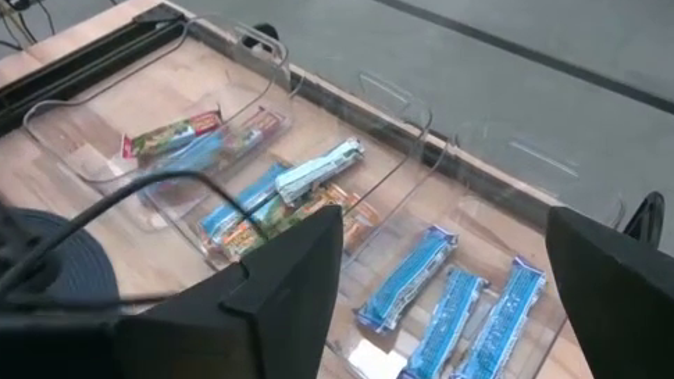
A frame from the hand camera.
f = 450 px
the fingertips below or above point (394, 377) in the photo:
above
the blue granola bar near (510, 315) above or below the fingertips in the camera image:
below
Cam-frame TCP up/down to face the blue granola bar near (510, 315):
down
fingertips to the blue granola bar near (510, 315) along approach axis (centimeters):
24.6
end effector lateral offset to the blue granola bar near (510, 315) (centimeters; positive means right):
+9.0
